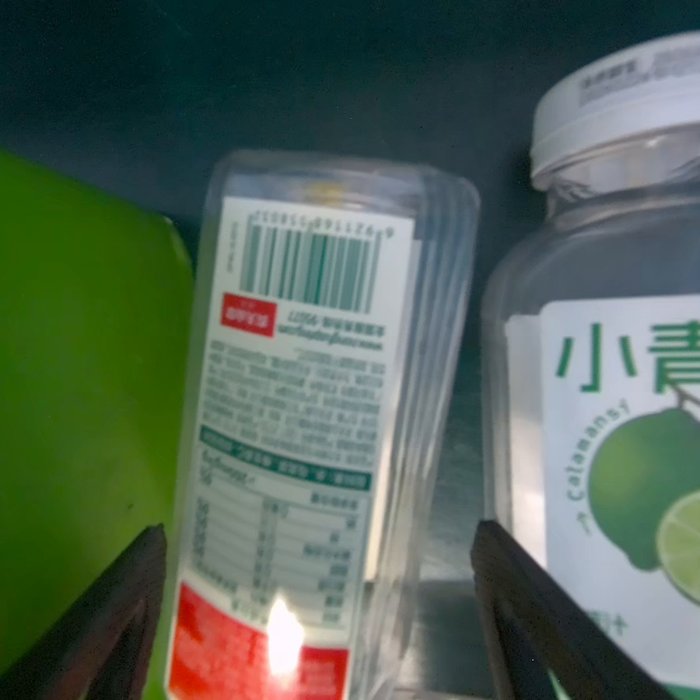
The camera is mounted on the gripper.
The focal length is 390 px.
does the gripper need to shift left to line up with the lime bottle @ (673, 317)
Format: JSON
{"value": false}
